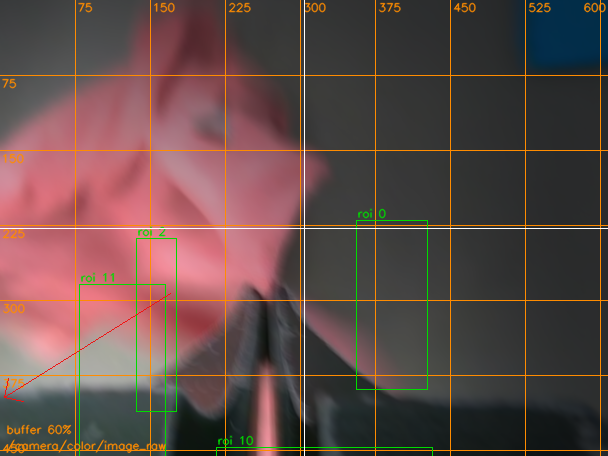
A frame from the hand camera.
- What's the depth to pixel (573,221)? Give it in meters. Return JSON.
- {"result_m": 0.403}
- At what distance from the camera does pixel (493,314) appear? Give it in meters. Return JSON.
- {"result_m": 0.398}
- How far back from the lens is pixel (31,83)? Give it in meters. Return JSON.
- {"result_m": 0.560}
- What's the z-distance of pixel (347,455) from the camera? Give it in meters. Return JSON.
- {"result_m": 0.032}
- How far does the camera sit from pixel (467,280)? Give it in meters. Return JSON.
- {"result_m": 0.408}
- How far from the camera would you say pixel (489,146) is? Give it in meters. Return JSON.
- {"result_m": 0.431}
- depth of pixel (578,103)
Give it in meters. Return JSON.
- {"result_m": 0.424}
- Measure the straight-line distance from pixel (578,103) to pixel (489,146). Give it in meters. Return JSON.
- {"result_m": 0.082}
